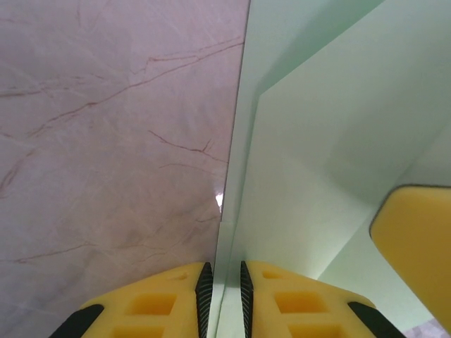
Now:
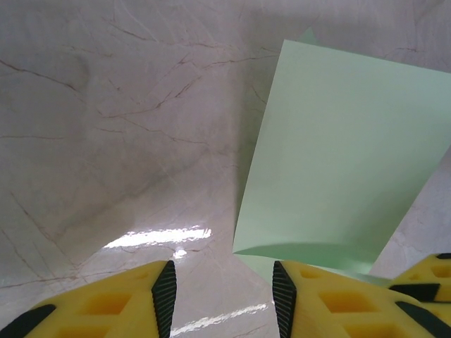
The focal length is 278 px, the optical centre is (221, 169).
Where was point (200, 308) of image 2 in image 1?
out of view
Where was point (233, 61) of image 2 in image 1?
[94, 103]
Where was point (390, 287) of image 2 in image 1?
on the gripper
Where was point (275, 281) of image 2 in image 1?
on the gripper
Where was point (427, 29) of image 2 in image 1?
out of view
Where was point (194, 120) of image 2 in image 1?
[51, 221]
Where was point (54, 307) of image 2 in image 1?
on the gripper
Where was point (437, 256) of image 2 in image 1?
moved
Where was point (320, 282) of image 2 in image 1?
on the gripper
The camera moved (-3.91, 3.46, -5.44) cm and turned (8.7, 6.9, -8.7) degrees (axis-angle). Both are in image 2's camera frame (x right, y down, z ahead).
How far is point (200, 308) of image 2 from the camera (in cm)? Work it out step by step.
Same point in image 1: out of view, so can't triangulate
Estimated depth ≈ 13.8 cm
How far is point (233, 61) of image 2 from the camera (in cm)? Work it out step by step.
Same point in image 1: (94, 103)
Lens distortion: small
Corrected for the turn = (94, 103) rotated by (-8.7, -6.9, 8.7) degrees = (65, 122)
Disparity in x = 65 - 233 = -168 px
Pixels from centre = 65 - 221 = -156 px
Depth = (focal length × move right - pixels from centre × move ahead) / disparity = (278 × (-3.91) - (-156) × (-5.44)) / (-168) = (-1086.98 - 848.64) / (-168) = -1935.62 / (-168) = 11.5 cm
